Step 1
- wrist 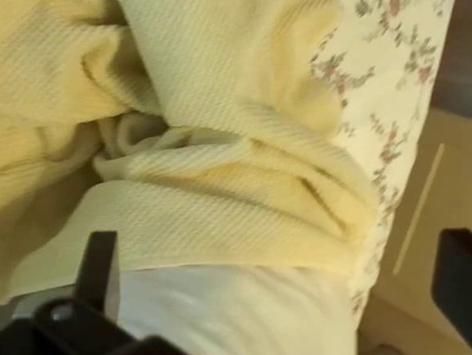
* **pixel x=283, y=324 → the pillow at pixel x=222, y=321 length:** 7 centimeters
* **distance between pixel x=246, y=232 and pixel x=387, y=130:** 37 centimeters
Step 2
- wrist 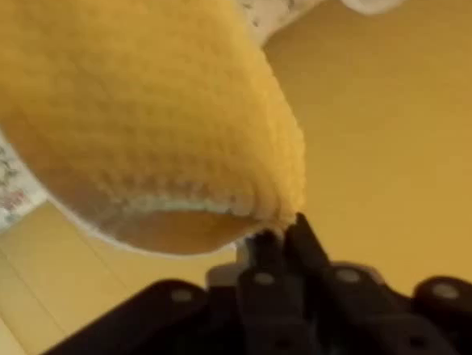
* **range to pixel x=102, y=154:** 12 centimeters
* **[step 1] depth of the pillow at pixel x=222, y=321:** 38 centimeters
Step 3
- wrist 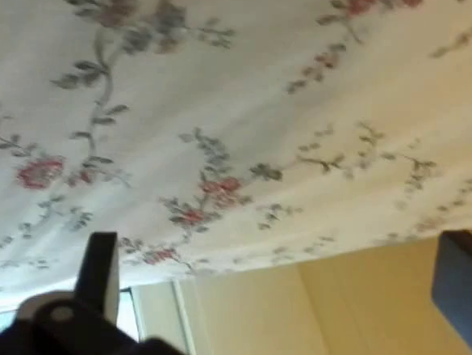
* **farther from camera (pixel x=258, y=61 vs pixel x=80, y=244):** pixel x=80, y=244
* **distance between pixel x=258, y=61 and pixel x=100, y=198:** 12 centimeters
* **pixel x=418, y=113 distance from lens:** 36 centimeters
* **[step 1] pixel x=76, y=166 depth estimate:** 48 centimeters
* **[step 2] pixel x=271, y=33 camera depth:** 70 centimeters
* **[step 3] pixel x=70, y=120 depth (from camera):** 27 centimeters
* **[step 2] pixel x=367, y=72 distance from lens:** 68 centimeters
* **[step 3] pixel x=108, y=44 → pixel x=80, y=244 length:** 16 centimeters
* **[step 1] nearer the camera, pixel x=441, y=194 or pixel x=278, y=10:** pixel x=278, y=10
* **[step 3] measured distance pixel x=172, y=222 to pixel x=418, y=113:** 16 centimeters
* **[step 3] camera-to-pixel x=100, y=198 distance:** 33 centimeters
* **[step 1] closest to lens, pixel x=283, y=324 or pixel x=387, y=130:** pixel x=283, y=324
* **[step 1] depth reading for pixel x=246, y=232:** 44 centimeters
